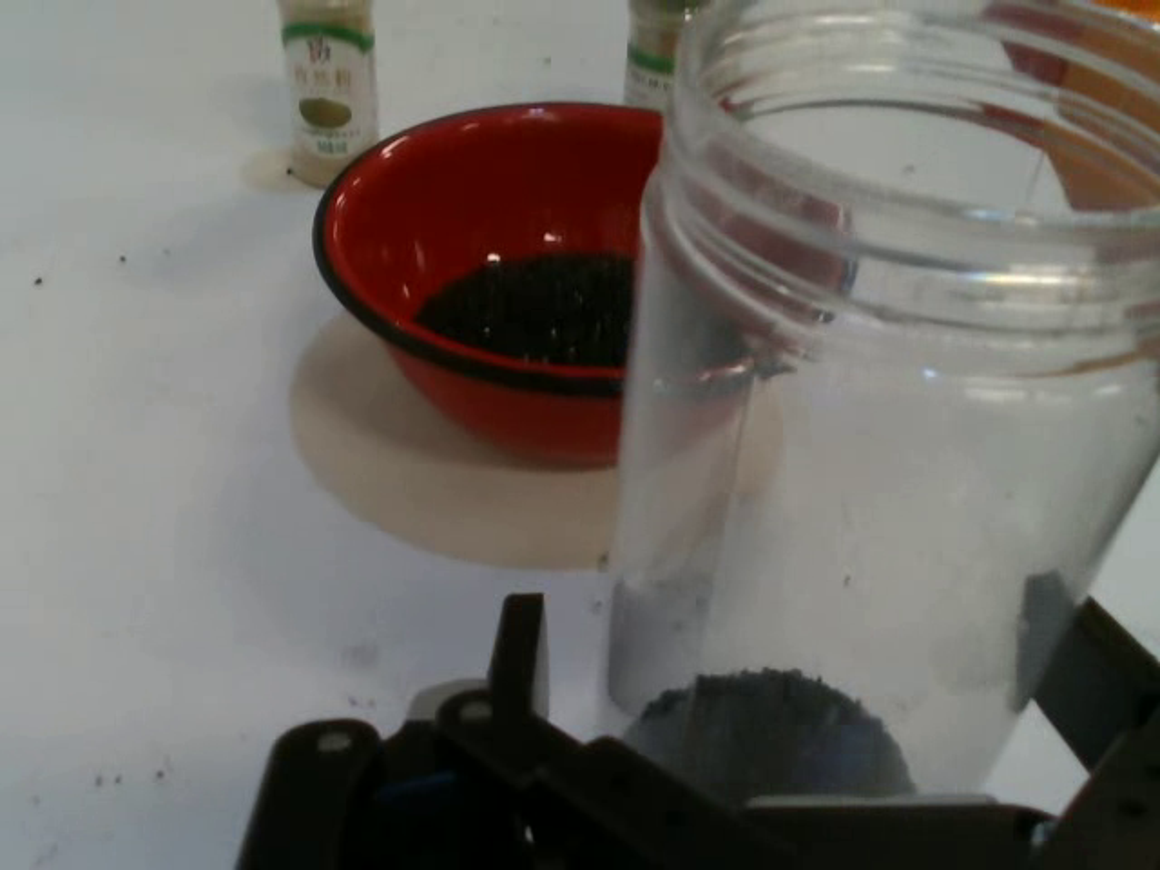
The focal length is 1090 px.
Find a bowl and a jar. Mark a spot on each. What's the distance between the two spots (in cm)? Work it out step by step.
Bowl: at (464, 191), depth: about 37.5 cm
Jar: at (328, 35), depth: about 41.3 cm
Difference across the image: about 8.6 cm
Depth difference = 41.3 - 37.5 = 3.8 cm
Total distance = sqrt(difference across the image^2 + depth difference^2) = sqrt(8.6^2 + 3.8^2) = 9.4 cm
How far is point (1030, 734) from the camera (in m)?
0.264
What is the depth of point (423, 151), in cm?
36.0
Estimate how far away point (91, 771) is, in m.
0.247
